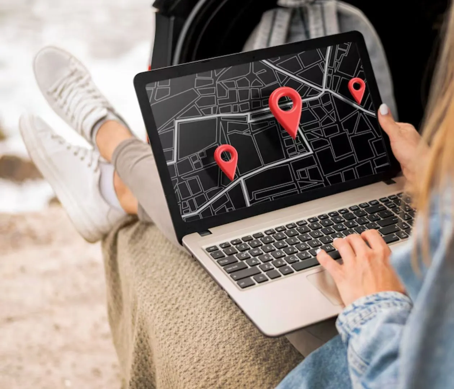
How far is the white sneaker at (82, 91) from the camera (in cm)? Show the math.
Edge pixels: (34, 58), (95, 142)
Physical span parallel to the image plane ~ 25.0 cm
Span in pixels = sqrt((95 - 34)**2 + (142 - 58)**2) = 104 px
Focal length ~ 520 px
Depth = focal length * physical span / span in pixels = 520 * 25.0 / 104 = 125.0 cm
